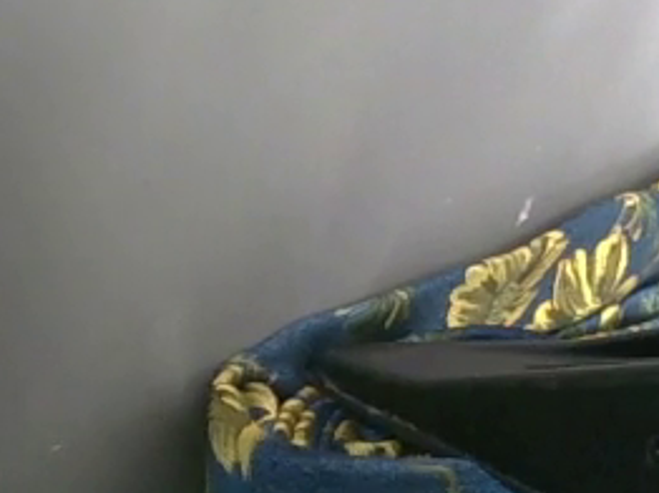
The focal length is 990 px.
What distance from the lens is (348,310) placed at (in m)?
0.167

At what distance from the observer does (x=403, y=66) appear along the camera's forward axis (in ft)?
0.548

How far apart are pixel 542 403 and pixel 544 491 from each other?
0.47 inches

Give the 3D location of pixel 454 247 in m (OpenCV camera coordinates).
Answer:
(0.024, 0.000, 0.193)

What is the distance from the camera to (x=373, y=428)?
147mm

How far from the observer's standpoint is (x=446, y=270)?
191 mm

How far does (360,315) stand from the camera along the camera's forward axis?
16.9 cm

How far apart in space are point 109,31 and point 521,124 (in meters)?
0.105

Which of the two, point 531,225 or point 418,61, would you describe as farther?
point 531,225

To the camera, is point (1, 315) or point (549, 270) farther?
point (549, 270)

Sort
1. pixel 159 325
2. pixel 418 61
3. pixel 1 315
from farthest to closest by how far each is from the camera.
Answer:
pixel 418 61
pixel 159 325
pixel 1 315

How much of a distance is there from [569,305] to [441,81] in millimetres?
66

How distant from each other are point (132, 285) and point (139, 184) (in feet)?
0.043

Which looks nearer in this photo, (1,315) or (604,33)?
(1,315)

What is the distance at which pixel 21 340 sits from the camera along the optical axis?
119 millimetres

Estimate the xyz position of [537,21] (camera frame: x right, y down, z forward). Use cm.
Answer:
(4.1, -4.3, 19.8)

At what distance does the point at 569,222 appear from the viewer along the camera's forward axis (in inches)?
8.71

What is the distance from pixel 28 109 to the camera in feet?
0.374

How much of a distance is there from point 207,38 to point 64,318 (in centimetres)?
4.0

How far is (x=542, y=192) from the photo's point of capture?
21.8 cm

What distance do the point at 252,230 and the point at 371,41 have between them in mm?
36

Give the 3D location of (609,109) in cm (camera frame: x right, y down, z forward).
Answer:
(6.6, -3.2, 23.4)

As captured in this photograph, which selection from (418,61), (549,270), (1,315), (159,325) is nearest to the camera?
(1,315)
